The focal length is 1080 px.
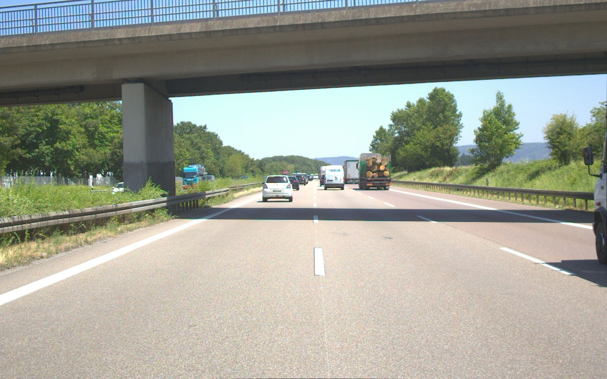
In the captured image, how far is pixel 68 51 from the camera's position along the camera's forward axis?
40384 mm

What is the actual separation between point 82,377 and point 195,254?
41.1 feet

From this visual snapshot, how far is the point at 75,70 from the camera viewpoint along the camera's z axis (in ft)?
138

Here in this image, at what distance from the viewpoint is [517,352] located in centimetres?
931

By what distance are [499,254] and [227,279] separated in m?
6.79

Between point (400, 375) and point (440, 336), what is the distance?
204 cm

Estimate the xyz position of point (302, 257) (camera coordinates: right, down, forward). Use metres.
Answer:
(0.02, 1.31, 19.76)

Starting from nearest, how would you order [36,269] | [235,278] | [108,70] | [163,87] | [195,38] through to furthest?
[235,278]
[36,269]
[195,38]
[108,70]
[163,87]

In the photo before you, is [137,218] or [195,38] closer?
[137,218]

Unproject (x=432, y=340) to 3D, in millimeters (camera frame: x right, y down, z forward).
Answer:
(1215, 1434, 10057)

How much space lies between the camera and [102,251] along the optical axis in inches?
854

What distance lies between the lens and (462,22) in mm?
35334

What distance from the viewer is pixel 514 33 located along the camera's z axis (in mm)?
36085

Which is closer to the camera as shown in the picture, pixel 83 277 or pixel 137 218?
pixel 83 277

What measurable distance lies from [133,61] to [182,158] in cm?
800

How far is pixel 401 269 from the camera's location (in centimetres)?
1752

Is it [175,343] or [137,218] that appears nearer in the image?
[175,343]

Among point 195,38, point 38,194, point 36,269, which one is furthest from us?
point 195,38

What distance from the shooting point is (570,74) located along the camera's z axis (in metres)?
42.1

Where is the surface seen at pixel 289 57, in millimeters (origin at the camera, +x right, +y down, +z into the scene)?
(-433, -4574, 38857)

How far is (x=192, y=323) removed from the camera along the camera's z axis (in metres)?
11.0

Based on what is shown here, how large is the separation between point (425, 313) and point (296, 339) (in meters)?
2.38

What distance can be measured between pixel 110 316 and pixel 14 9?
30469 mm
